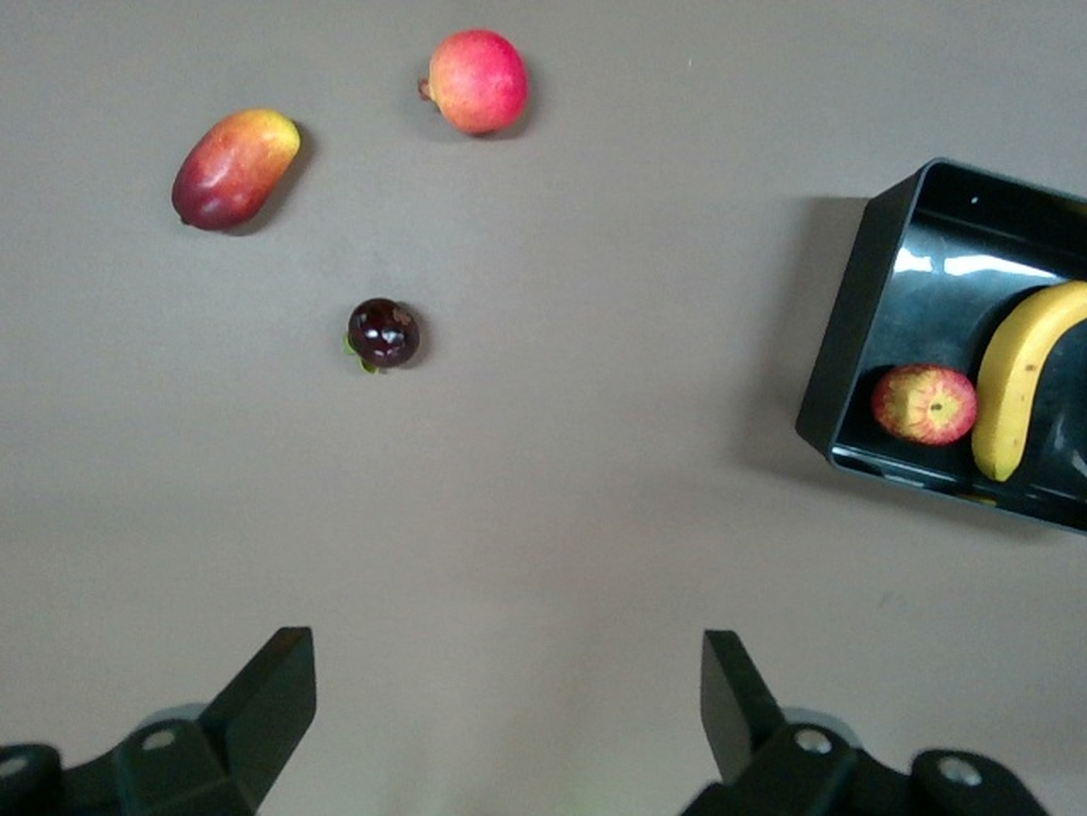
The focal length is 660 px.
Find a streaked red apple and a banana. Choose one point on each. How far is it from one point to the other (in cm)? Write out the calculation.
Streaked red apple: at (923, 400), depth ≈ 53.9 cm
Banana: at (1021, 344), depth ≈ 55.6 cm
Gap in the image plane ≈ 10.6 cm
Depth gap = 55.6 − 53.9 = 1.7 cm
Distance = √(gap in the image plane² + depth gap²) = √(10.6² + 1.7²) = 10.7 cm
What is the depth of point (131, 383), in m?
0.611
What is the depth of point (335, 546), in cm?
63.3
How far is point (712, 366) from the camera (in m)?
0.603
